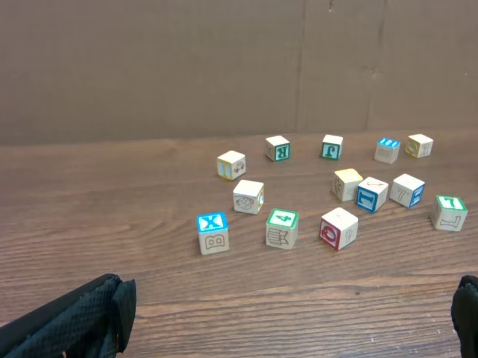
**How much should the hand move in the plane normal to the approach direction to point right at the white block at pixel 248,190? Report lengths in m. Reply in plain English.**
The gripper should go 0.041m to the left and 0.115m down.

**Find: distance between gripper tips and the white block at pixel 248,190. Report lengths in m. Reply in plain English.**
Estimated at 0.308m.

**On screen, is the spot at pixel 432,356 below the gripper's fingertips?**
Yes.

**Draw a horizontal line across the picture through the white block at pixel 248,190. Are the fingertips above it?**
No.

